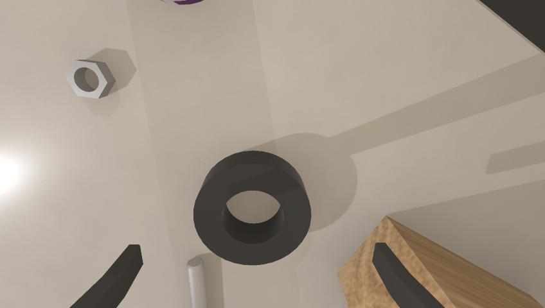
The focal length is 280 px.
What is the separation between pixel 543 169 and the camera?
16.4 cm

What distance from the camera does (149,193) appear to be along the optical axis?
159 mm

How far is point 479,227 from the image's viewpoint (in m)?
0.176

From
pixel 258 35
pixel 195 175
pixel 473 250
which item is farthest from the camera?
pixel 473 250

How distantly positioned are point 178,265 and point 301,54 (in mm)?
145

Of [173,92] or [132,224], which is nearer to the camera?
[173,92]

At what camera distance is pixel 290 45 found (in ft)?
0.445

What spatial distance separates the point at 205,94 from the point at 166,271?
0.116m

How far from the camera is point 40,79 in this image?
0.136 m

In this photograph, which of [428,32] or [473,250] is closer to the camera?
[428,32]

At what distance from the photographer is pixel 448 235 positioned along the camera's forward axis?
17.7 cm

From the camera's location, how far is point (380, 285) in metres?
0.147

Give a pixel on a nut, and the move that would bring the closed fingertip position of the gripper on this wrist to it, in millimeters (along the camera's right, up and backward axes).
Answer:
(81, 83), offset (-85, 76, -14)

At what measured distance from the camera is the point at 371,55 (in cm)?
13.8

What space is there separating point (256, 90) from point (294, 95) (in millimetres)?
19

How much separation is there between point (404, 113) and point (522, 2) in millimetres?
647

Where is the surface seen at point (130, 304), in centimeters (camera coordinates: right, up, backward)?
(-9.4, -10.0, -18.7)

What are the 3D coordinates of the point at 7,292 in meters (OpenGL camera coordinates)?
(-0.168, -0.088, -0.179)
